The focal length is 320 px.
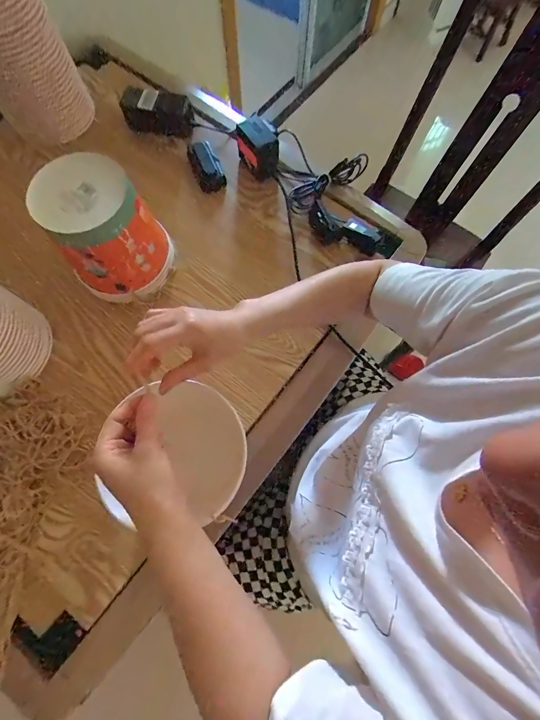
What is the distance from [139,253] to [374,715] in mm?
545

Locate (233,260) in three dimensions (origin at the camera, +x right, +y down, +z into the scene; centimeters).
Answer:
(-6.7, -18.2, 58.0)

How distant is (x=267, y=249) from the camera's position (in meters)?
0.59

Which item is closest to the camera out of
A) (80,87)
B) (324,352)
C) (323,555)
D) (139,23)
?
(323,555)

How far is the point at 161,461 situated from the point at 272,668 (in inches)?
8.59

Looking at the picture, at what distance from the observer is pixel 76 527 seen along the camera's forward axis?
0.44 m

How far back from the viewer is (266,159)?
1.934 ft

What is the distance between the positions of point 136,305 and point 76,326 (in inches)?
4.10

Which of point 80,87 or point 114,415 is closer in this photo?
point 114,415

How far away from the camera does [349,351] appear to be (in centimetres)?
52.9

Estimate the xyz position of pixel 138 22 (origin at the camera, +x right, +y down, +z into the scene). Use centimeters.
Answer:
(-51.1, -131.0, 123.7)

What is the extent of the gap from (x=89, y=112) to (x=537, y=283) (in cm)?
89.5

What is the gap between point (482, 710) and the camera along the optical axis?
176 mm

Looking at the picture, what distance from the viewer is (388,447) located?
1.082 ft

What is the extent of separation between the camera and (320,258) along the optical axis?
0.58 metres

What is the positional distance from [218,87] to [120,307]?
1306 millimetres

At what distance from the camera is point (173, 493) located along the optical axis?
0.939 feet

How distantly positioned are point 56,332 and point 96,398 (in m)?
0.14

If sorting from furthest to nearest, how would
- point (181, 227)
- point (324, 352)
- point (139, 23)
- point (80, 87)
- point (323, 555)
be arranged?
point (139, 23), point (80, 87), point (181, 227), point (324, 352), point (323, 555)

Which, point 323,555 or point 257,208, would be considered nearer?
point 323,555

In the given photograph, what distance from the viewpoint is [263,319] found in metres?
0.38

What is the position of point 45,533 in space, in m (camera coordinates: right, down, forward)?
(-0.305, 0.235, 0.434)

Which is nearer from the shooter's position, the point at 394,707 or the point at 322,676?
the point at 394,707
